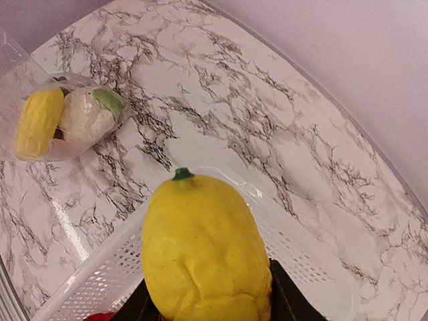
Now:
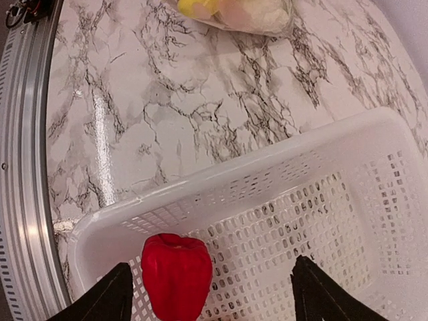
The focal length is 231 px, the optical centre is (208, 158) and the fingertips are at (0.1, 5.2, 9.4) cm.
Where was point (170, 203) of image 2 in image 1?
[63, 304]
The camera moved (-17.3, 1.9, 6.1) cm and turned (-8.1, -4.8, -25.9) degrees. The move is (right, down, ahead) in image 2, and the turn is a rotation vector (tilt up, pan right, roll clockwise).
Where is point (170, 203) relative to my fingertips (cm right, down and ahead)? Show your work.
Same point in image 1: (63, 304)
Lens distortion: too large to triangulate
Depth ~ 16.4 cm
Right of the camera = (x - centre x) * depth / focal length = (170 - 208) * 16.4 / 231 = -2.7 cm
Down from the camera = (y - centre y) * depth / focal length = (203 - 158) * 16.4 / 231 = 3.2 cm
From the fingertips = (right, down, depth) - fingertips = (-2.7, 3.2, 16.4) - (0.1, 5.2, 9.4) = (-2.8, -2.0, 7.0) cm
If I closed now, would that point be between the fingertips? no
